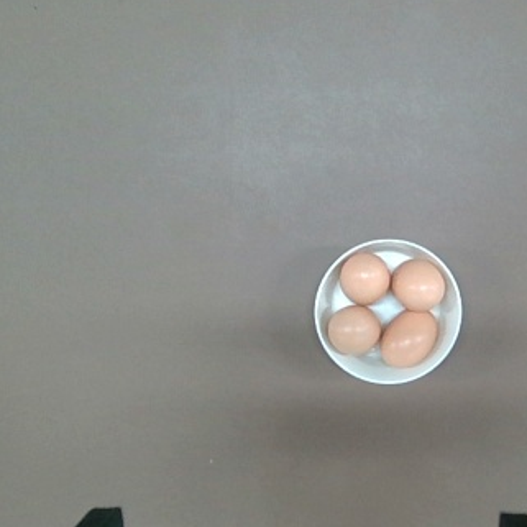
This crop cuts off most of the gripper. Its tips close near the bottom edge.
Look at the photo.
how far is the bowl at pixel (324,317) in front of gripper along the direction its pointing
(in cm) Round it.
36 cm
